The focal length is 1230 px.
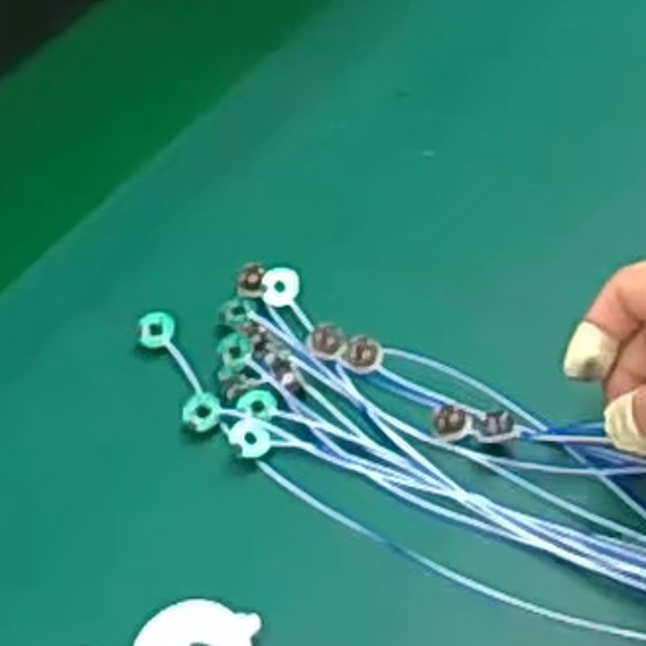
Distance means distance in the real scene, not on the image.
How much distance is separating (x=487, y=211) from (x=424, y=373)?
0.126 metres

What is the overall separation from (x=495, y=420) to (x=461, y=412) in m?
0.017

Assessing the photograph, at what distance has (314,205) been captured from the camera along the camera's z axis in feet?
2.090

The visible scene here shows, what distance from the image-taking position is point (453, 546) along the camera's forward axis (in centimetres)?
50.7

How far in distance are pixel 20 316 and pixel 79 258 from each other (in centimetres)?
4.2

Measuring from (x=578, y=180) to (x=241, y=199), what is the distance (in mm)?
184

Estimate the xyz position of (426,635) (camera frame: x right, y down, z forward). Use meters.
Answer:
(0.041, 0.122, 0.494)

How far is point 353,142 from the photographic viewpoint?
660 millimetres

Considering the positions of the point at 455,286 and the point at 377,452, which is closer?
the point at 377,452

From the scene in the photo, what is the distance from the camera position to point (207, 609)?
1.619ft

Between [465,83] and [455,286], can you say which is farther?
[465,83]

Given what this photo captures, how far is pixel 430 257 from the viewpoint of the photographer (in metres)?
0.630

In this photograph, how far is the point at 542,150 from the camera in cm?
67.2

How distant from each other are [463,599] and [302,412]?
0.111 meters

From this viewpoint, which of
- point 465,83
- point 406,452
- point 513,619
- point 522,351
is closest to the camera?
point 513,619

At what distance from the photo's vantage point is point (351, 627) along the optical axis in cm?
50.0

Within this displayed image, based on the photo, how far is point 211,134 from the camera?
2.170 feet

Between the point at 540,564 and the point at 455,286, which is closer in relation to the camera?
the point at 540,564

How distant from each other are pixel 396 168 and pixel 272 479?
20.0 cm

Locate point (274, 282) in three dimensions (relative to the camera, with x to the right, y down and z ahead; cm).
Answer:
(-2.3, -2.0, 59.8)

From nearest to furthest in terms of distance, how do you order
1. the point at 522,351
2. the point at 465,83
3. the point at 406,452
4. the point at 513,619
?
the point at 513,619
the point at 406,452
the point at 522,351
the point at 465,83

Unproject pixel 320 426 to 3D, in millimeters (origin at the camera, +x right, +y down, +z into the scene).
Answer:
(-1, 45, 548)

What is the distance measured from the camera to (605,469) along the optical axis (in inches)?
20.39
